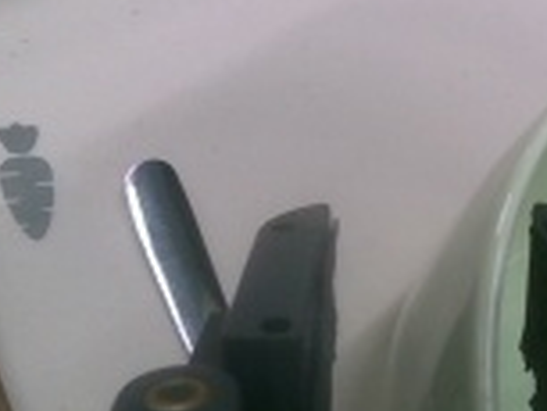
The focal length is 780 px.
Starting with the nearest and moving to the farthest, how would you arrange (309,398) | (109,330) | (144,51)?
(309,398), (109,330), (144,51)

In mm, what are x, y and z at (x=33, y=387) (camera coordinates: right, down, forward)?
(-36, 28, 120)

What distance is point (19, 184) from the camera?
0.428ft

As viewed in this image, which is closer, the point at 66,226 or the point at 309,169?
the point at 66,226

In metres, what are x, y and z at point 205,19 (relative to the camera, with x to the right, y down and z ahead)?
(-0.013, -0.037, 0.156)

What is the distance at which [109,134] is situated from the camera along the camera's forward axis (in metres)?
0.139

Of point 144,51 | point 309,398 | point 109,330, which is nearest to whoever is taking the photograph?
point 309,398

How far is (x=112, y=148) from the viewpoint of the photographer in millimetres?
139

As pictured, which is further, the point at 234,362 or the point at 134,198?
the point at 134,198

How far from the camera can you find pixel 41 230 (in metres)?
0.129

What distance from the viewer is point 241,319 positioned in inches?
3.05

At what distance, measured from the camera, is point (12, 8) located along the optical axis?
141mm

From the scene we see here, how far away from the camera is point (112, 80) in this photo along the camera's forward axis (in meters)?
0.143

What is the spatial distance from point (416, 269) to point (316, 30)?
5.5 cm

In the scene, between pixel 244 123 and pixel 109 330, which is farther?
pixel 244 123

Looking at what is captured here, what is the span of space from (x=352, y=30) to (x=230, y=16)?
0.028 m

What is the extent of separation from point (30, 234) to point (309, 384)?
70 millimetres

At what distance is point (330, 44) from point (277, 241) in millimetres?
81

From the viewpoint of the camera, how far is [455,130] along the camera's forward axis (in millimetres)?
170

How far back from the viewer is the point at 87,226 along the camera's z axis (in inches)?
5.20

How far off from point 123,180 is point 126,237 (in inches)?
0.41

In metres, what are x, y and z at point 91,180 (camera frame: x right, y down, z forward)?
(-0.030, -0.004, 0.135)

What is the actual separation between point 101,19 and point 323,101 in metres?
0.045
